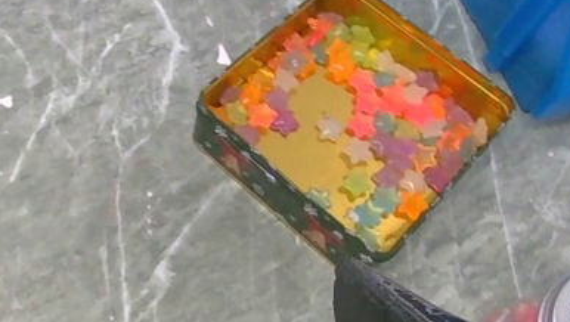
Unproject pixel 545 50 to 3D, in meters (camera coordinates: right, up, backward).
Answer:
(0.188, 0.080, -0.515)

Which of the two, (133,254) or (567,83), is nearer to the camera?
(133,254)

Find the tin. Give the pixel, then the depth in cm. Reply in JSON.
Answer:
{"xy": [278, 197], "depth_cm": 45.2}

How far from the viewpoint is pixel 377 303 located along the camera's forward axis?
0.398 feet

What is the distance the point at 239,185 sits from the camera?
0.478m

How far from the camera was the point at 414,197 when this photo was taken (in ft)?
1.620

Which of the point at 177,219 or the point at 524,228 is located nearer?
the point at 177,219

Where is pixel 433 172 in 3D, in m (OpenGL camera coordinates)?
(0.108, -0.009, -0.503)

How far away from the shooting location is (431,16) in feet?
1.937

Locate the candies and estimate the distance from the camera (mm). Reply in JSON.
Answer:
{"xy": [355, 124], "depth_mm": 511}

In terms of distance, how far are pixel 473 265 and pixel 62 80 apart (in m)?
0.339

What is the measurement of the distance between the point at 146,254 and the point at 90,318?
0.193 feet

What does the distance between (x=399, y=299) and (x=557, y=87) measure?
43.0cm

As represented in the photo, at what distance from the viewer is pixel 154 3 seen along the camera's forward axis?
53.8cm

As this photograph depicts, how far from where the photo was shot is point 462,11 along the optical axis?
0.601 metres

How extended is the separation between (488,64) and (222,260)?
286 mm

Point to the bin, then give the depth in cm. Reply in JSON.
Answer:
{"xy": [498, 18], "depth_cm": 56.0}

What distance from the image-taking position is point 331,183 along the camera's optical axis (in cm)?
49.0

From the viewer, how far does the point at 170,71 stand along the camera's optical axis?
51.1 cm

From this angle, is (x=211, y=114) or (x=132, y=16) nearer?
(x=211, y=114)
